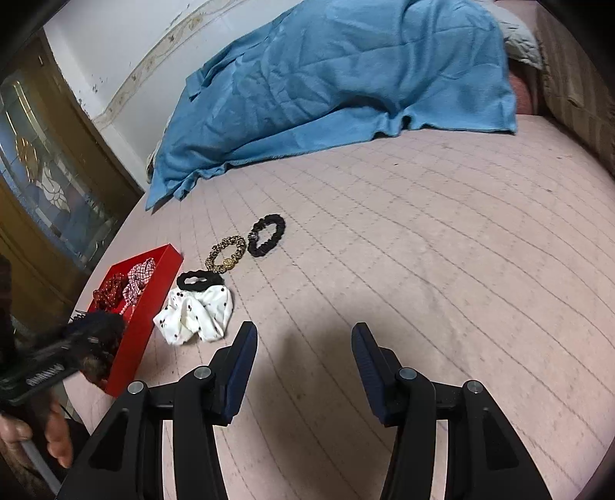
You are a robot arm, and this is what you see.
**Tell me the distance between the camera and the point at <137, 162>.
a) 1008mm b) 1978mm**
a)

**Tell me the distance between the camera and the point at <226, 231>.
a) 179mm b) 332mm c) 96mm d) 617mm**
b)

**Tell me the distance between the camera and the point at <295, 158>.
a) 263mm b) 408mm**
b)

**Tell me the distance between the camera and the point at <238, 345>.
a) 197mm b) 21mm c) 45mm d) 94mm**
d)

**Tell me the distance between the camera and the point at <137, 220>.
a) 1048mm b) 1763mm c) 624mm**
c)

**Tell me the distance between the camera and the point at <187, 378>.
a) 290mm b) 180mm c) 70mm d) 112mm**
c)

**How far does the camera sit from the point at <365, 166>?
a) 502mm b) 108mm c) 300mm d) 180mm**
c)

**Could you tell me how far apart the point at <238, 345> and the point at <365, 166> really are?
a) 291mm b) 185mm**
a)

